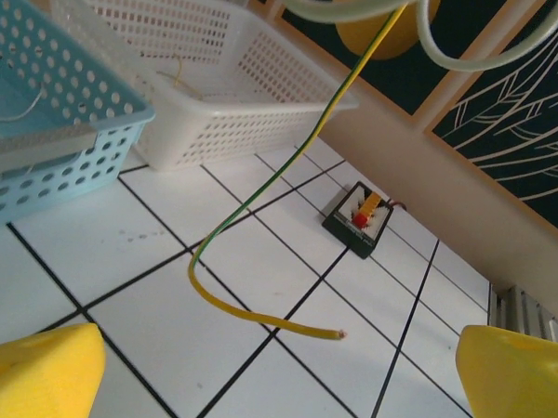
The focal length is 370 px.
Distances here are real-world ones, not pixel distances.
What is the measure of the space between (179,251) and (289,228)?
0.142 meters

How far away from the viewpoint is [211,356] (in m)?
0.255

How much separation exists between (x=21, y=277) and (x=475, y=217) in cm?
63.5

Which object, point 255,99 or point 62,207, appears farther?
point 255,99

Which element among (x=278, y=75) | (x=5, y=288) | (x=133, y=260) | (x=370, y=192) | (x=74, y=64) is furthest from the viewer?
(x=278, y=75)

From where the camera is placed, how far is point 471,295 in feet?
1.682

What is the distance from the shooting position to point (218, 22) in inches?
22.02

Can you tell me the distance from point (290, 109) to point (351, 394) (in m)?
0.265

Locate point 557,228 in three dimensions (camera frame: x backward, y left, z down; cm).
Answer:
(-57.1, -43.2, 3.1)

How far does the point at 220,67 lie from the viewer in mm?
609

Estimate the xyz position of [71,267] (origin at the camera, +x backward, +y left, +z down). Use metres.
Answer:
(-0.249, 0.143, 0.040)

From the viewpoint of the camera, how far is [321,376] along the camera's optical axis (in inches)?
11.39

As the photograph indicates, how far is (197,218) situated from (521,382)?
302mm

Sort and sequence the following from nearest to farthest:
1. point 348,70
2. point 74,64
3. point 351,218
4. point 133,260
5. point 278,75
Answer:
point 133,260, point 74,64, point 351,218, point 278,75, point 348,70

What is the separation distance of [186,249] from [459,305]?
369 mm

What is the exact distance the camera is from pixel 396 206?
60.4 centimetres

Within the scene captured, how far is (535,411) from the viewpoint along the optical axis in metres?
0.069

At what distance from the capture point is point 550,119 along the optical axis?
53.9 cm

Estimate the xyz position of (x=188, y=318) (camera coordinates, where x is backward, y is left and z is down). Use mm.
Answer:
(-267, 66, 80)

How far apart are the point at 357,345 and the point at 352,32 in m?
0.529

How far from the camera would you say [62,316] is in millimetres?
223

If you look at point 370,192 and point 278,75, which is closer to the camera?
point 370,192

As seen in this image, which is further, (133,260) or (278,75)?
(278,75)
